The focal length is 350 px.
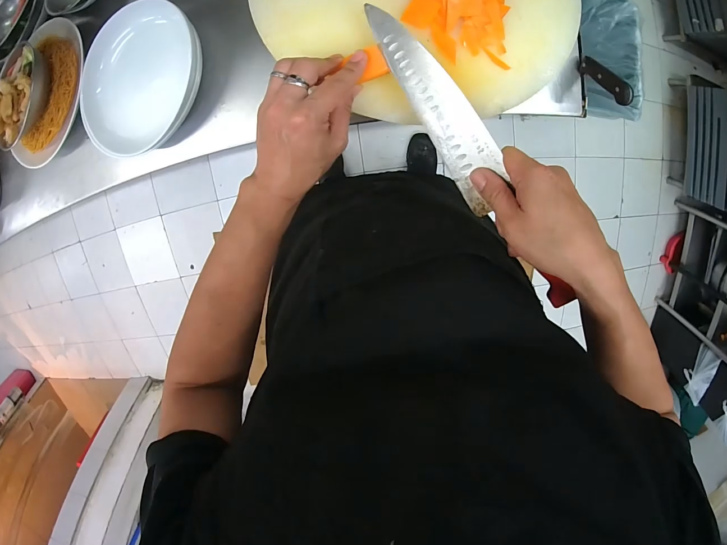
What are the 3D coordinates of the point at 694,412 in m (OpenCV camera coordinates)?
(1.820, 0.779, 1.122)

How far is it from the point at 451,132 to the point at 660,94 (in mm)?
1615

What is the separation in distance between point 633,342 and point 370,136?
3.515ft

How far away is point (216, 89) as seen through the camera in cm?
38.3

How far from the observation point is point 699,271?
3.686ft

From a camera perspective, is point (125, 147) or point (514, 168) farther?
point (125, 147)

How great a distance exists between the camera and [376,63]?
27.6cm

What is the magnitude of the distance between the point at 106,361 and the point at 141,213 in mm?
912

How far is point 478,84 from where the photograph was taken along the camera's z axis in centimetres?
30.3

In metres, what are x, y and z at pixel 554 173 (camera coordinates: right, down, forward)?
(0.151, -0.081, 0.237)

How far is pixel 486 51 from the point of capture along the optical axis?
0.935 feet

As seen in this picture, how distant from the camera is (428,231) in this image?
310 millimetres

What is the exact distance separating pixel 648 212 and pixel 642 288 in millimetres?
423

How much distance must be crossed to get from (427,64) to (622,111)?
0.668 metres

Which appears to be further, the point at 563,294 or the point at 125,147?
the point at 125,147

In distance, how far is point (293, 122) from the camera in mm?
257

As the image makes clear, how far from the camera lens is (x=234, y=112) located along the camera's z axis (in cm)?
40.1

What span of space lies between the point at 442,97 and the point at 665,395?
0.365 meters

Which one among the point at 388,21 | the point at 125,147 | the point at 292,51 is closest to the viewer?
the point at 388,21

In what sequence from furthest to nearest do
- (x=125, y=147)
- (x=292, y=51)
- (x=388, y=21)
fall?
(x=125, y=147)
(x=292, y=51)
(x=388, y=21)

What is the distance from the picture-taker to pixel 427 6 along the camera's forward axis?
0.264 m

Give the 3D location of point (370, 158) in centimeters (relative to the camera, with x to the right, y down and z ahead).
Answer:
(2.1, -39.4, 115.0)

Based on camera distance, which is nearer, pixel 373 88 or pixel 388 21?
pixel 388 21
